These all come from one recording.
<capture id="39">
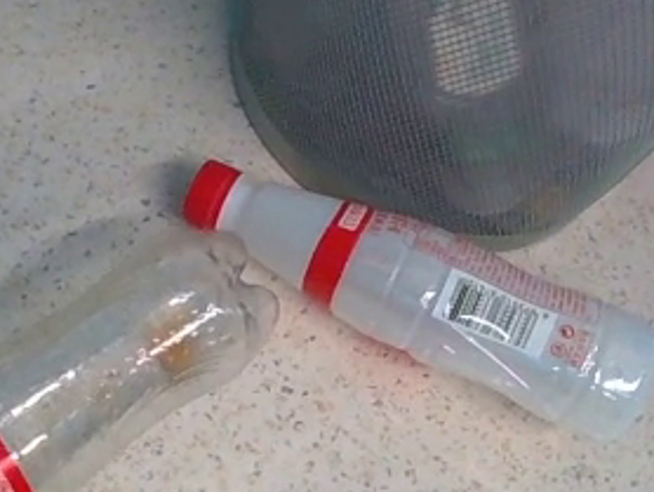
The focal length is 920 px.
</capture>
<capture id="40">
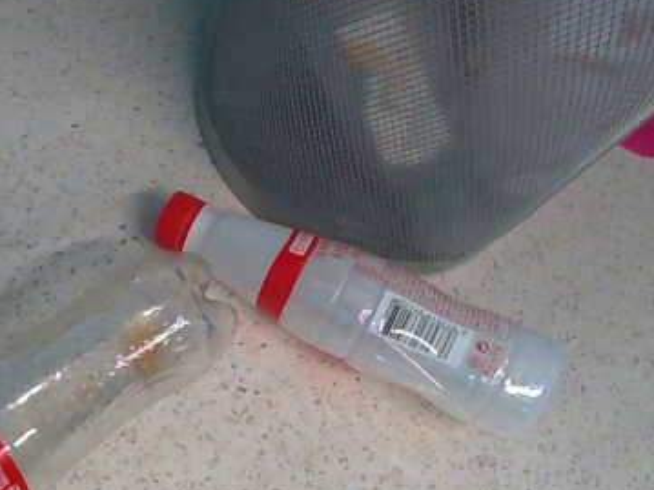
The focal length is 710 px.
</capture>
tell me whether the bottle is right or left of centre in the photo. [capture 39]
right

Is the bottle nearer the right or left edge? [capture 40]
right

